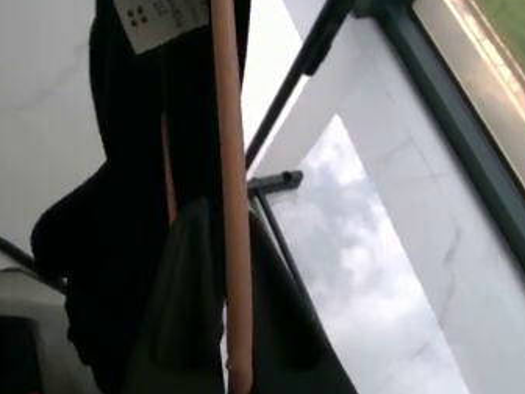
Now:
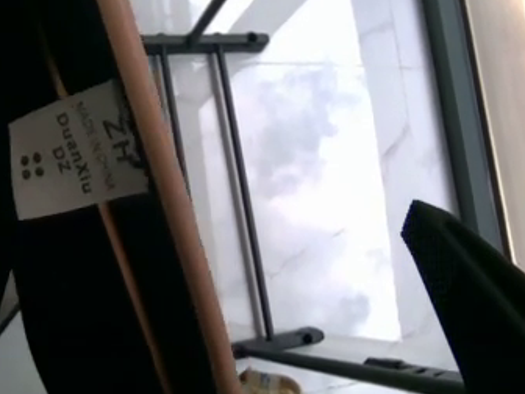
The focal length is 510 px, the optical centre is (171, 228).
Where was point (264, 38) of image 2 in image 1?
[298, 174]
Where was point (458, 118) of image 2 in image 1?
[504, 211]
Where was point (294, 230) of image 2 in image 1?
[379, 353]
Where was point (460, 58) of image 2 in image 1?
[484, 157]
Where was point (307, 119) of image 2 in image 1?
[358, 238]
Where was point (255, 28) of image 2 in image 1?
[287, 168]
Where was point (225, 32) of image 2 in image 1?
[260, 176]
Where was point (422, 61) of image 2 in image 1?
[449, 167]
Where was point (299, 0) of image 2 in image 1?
[319, 136]
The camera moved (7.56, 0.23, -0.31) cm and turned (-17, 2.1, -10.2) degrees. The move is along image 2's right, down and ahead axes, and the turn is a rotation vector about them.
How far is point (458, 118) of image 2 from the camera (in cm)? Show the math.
Match in image 1: (504, 211)
Lens distortion: small
Without the rotation = (504, 211) rotated by (17, -2.1, 10.2) degrees = (501, 117)
Disparity in x = 501 - 458 = 43 px
Pixels from centre = 501 - 171 = 330 px
Depth = (focal length * move right - pixels from centre * move ahead) / disparity = (510 * 7.56 - 330 * (-0.31)) / 43 = (3855.6 - (-102.3)) / 43 = 3957.9 / 43 = 92.0 cm
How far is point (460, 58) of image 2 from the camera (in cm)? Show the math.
Match in image 1: (484, 157)
Lens distortion: small
Without the rotation = (484, 157) rotated by (17, -2.1, 10.2) degrees = (502, 56)
Disparity in x = 502 - 460 = 42 px
Pixels from centre = 502 - 171 = 331 px
Depth = (focal length * move right - pixels from centre * move ahead) / disparity = (510 * 7.56 - 331 * (-0.31)) / 42 = (3855.6 - (-102.61)) / 42 = 3958.21 / 42 = 94.2 cm
